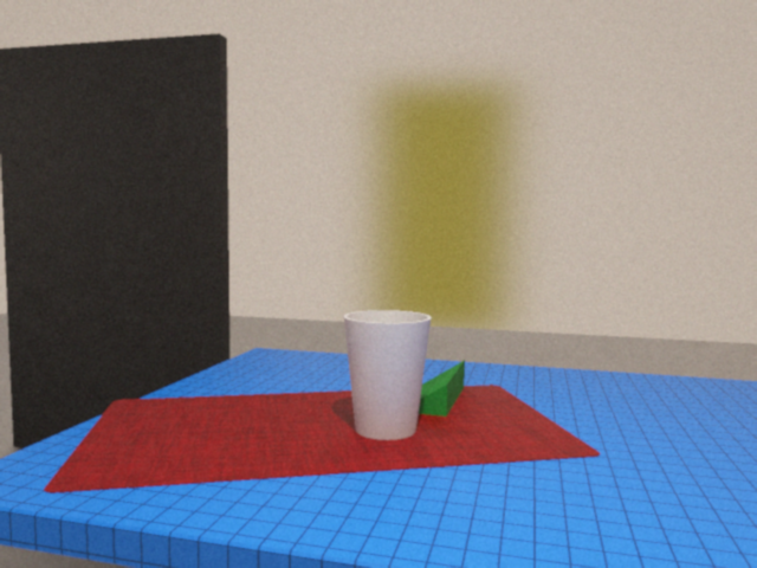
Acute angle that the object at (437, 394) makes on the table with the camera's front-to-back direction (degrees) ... 16
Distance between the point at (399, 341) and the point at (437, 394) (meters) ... 0.123
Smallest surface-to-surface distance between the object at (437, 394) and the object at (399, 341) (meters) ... 0.031
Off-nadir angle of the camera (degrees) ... 85
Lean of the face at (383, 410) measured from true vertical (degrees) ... 7
